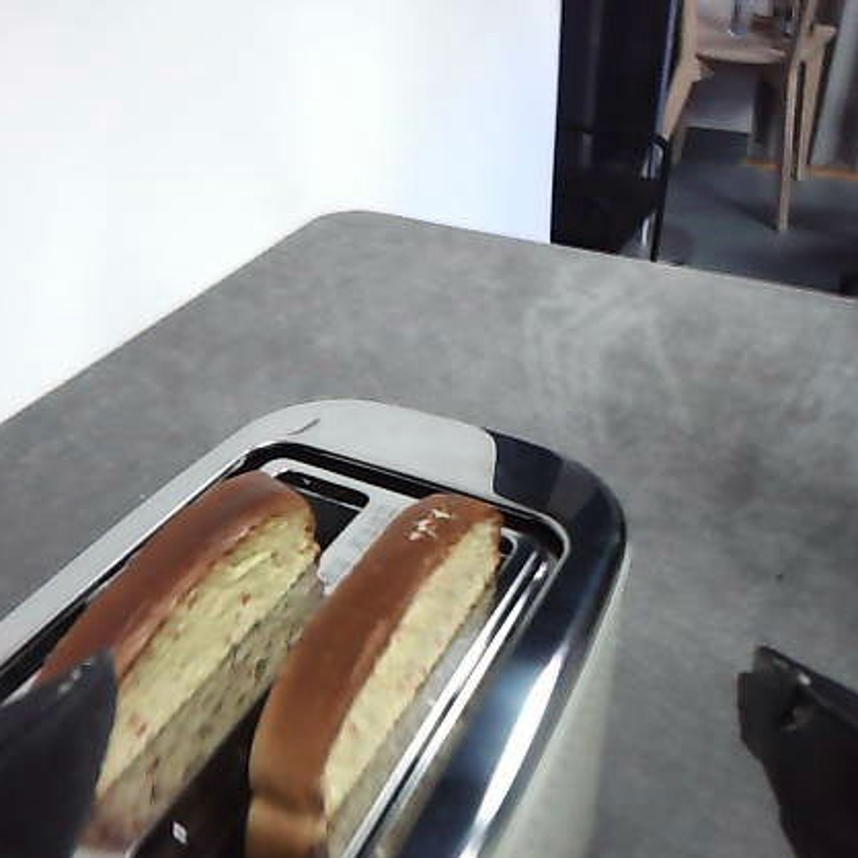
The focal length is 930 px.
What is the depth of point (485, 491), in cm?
31.6
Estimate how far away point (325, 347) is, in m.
0.753
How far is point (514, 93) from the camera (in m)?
1.329
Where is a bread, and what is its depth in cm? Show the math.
Position in the image: (202, 614)
Edges: (102, 592), (245, 712)
Span in the image = √((245 - 102)² + (712 - 592)²) = 187 px
Real span ≈ 5.1 cm
Depth = focal length · real span / span in the image = 930 · 5.1 / 187 = 25.4 cm
